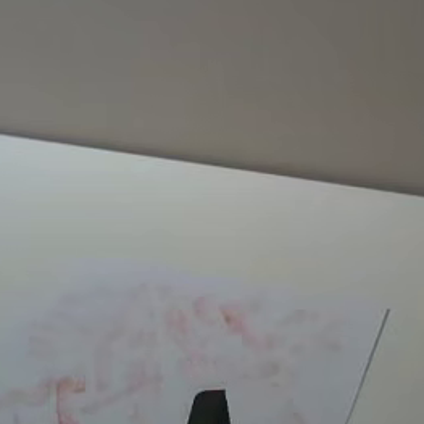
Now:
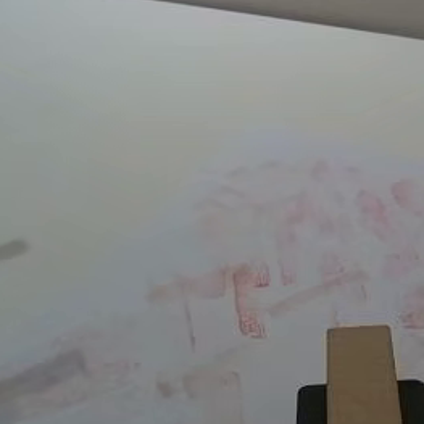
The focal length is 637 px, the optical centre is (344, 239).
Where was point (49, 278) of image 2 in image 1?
out of view
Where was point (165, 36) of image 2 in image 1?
[15, 174]
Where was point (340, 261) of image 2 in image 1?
[145, 367]
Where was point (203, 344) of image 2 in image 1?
out of view
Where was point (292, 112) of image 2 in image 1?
[120, 242]
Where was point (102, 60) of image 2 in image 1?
out of view
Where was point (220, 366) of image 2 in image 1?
out of view
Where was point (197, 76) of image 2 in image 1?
[42, 212]
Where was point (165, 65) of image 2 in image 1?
[13, 202]
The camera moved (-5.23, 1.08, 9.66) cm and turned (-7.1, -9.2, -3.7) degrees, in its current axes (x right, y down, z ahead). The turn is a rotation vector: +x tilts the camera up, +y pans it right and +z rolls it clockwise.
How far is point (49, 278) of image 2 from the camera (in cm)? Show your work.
Match in image 1: out of view, so can't triangulate
Depth by eye ≈ 26.1 cm
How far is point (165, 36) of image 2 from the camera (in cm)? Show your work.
Match in image 1: (15, 174)
Lens distortion: small
Corrected for the turn = (15, 174) rotated by (7.1, 9.2, 3.7) degrees = (137, 83)
Disparity in y = 83 - 36 = 47 px
Pixels from centre = 83 - 239 = -156 px
Depth = (focal length × move down - pixels from centre × move ahead) / disparity = (637 × 1.08 - (-156) × 9.66) / 47 = (687.96 - (-1506.96)) / 47 = 2194.92 / 47 = 46.7 cm
